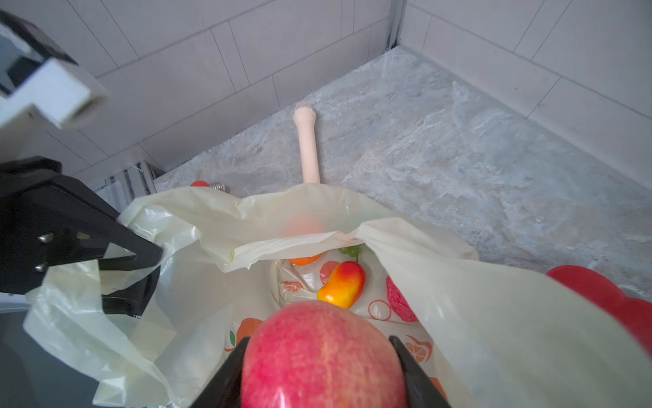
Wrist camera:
The spot at (x=354, y=98) appears at a camera distance of 55 cm.
The range from the camera to the spot at (x=580, y=269) is 30 cm.
Looking at the spot at (x=47, y=240) and the spot at (x=345, y=39), what sits nearer the lens is the spot at (x=47, y=240).
Looking through the camera, the spot at (x=65, y=148) is about 44 cm away.
The distance between the lens and the spot at (x=456, y=40) is 52 cm.
